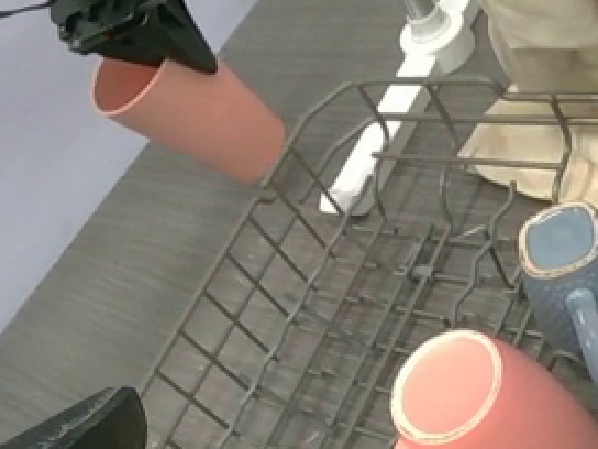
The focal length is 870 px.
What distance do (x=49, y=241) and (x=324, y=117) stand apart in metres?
0.332

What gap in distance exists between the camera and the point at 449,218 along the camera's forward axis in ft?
1.955

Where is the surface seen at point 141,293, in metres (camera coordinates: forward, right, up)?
(0.745, -0.131, -0.060)

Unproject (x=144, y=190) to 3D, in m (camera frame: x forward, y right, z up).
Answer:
(0.850, -0.145, 0.030)

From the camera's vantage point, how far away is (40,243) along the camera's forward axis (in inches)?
35.72

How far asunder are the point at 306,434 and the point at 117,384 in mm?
201

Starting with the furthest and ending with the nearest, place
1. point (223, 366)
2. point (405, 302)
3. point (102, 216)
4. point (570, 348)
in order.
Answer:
point (102, 216) > point (223, 366) > point (405, 302) > point (570, 348)

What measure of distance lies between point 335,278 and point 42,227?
40.0 cm

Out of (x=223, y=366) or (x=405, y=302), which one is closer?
(x=405, y=302)

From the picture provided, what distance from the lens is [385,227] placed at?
24.75 inches

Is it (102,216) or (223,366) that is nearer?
(223,366)

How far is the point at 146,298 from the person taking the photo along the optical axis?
737 millimetres

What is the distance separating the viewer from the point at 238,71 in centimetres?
89.9

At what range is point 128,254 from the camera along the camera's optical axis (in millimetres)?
793

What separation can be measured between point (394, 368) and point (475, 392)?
18.6 centimetres

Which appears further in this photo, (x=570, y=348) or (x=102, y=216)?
(x=102, y=216)

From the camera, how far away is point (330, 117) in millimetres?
758

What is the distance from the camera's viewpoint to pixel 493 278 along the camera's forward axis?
0.546m

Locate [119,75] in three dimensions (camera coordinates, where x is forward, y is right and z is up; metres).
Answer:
(0.620, -0.121, 0.100)

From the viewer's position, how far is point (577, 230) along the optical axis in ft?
1.347

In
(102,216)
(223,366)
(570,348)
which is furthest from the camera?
(102,216)

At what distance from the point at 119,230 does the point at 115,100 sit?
8.90 inches

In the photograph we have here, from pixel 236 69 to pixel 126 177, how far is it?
15.5 centimetres
